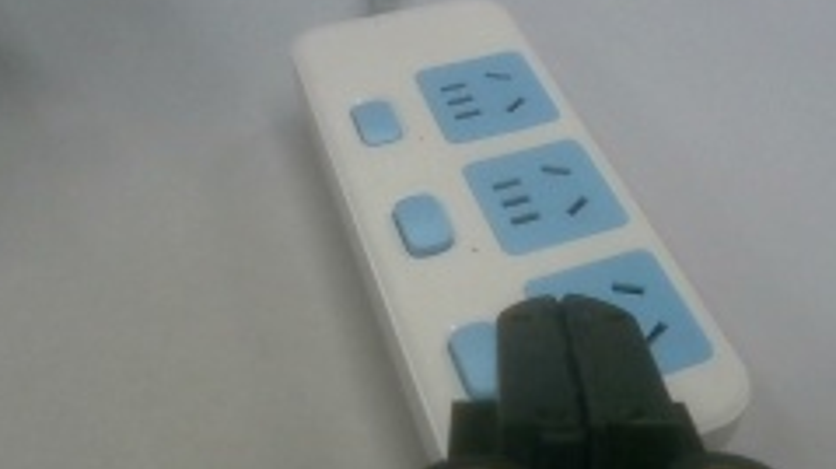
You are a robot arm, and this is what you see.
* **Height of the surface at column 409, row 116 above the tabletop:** 2.9 centimeters
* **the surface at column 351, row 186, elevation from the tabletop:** 2.8 centimeters
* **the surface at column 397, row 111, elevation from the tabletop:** 2.9 centimeters
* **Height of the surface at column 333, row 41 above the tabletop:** 2.8 centimeters
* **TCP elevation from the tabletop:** 8.0 centimeters
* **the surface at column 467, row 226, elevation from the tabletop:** 2.9 centimeters
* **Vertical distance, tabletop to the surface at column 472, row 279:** 3.0 centimeters
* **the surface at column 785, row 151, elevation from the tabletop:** 0.0 centimeters
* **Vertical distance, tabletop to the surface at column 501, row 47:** 2.9 centimeters
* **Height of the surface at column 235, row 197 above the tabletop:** 0.0 centimeters
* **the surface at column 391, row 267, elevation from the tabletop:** 2.9 centimeters
